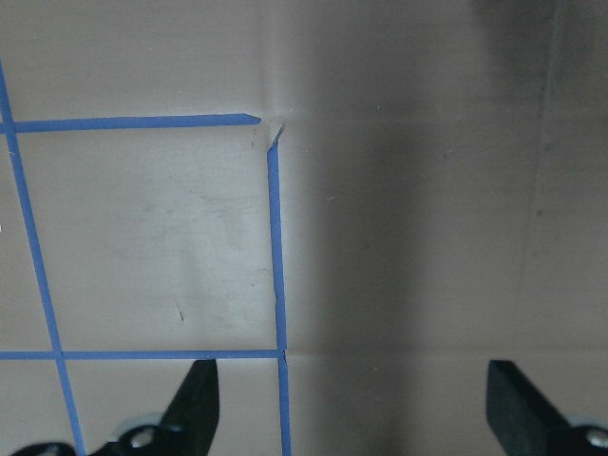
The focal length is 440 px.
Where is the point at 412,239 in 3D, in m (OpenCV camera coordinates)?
(0.095, 0.012, 0.421)

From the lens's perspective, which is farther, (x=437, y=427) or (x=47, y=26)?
(x=437, y=427)

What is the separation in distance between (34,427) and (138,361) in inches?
6.12

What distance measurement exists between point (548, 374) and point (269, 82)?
0.406 m

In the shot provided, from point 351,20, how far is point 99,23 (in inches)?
8.31

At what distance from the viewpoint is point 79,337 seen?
0.461 metres

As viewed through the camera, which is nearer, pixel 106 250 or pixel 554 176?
pixel 554 176

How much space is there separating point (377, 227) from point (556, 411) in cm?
31.7

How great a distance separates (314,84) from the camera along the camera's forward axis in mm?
381

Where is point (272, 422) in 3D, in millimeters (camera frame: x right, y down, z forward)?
(-44, 213, 486)

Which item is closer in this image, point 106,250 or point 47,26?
point 47,26

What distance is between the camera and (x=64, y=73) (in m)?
0.383

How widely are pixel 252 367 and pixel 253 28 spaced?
0.328m

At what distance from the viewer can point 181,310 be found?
1.472ft

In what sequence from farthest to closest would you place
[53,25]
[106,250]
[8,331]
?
[8,331] → [106,250] → [53,25]

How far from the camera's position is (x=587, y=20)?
1.189ft

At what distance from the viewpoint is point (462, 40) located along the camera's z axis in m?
0.368

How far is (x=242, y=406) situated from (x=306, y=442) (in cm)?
8.3

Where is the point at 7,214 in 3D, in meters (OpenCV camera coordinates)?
(-0.291, -0.013, 0.422)

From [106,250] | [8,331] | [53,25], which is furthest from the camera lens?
[8,331]

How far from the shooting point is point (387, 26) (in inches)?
14.43

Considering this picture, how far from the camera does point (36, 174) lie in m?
0.410

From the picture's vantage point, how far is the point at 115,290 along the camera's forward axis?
0.444 m
